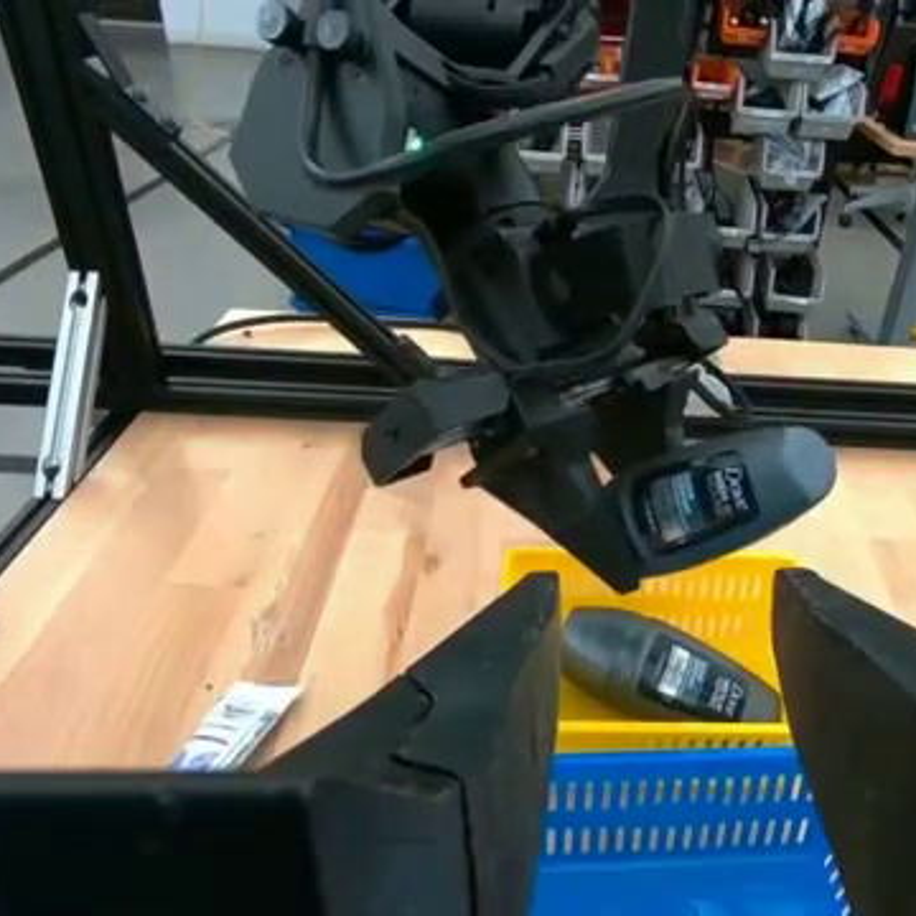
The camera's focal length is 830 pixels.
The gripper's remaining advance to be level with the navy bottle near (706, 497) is 6.9 inches.
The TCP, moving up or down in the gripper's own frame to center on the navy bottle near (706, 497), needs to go 2.4 inches down.
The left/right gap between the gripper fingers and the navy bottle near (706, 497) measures 1.3 inches to the right.
